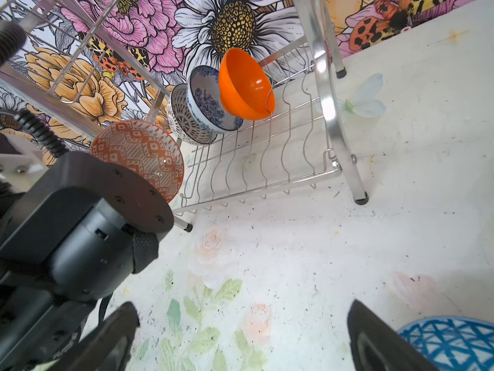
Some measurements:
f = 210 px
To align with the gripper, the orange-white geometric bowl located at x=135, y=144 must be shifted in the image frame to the right.
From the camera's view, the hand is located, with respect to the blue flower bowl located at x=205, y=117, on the right.
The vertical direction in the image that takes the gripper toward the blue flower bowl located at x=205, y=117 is up.
